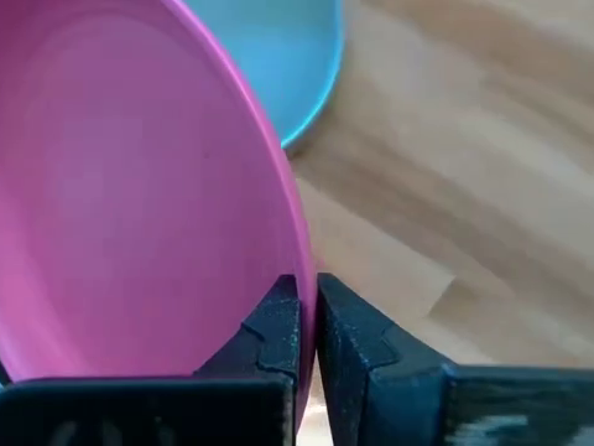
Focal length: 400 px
Between the point at (90,234) and the point at (248,51), how far is it? I need it in cm. -> Around 21.7 cm.
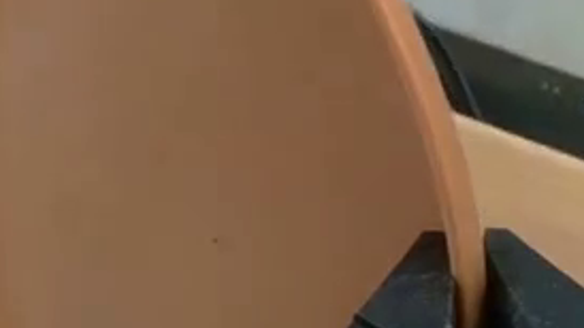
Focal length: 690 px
Between the point at (128,277) and the point at (261,101), how far is it? I need it in cm. -> Around 5.9 cm.
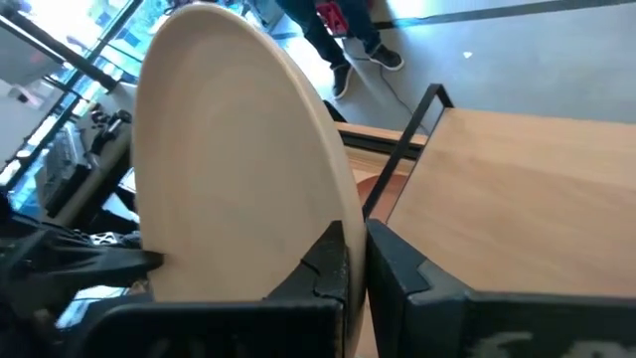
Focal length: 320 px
Between the point at (268,102) and the point at (88,193), how far is it? I need it in cm. -> Around 87.5 cm.
